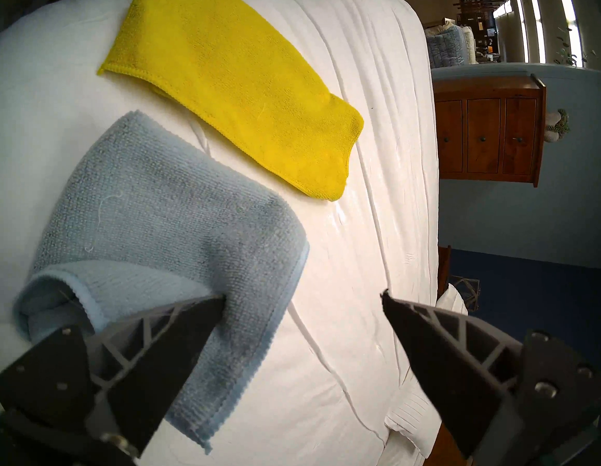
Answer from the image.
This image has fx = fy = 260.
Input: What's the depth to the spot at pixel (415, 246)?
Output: about 26.5in
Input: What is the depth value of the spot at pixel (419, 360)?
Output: about 3.2in
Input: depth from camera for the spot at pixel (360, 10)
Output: about 14.1in
